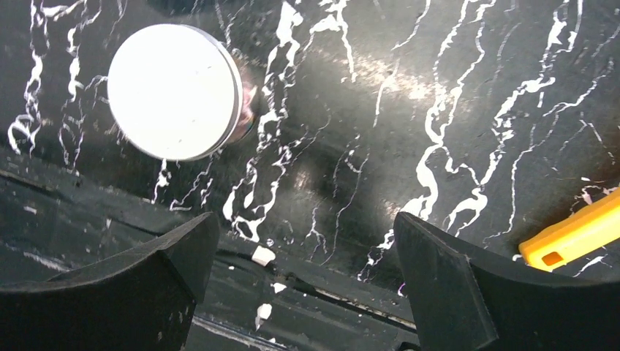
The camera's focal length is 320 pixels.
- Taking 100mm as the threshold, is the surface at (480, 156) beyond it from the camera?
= Yes
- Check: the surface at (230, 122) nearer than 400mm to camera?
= Yes
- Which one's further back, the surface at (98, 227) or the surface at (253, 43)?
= surface at (98, 227)
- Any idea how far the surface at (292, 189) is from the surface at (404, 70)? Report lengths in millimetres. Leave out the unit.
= 131
